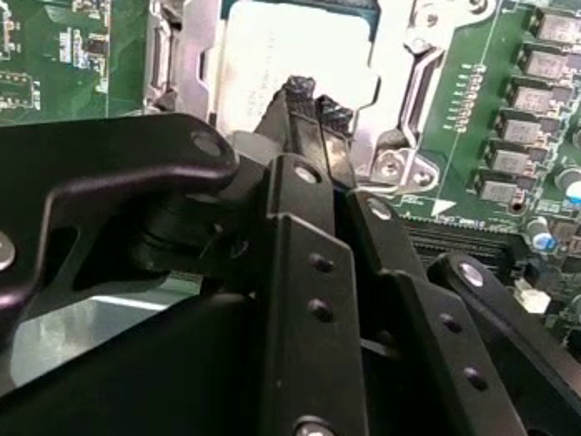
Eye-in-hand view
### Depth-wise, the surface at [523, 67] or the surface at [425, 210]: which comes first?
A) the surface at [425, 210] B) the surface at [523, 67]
B)

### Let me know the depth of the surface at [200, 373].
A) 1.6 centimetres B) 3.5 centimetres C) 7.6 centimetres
C)

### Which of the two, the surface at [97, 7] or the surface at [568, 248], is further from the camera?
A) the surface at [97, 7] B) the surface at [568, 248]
B)

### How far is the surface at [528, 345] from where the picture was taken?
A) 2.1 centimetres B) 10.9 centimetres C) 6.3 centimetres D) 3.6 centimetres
B)

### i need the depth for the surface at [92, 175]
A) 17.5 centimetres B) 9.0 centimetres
B)

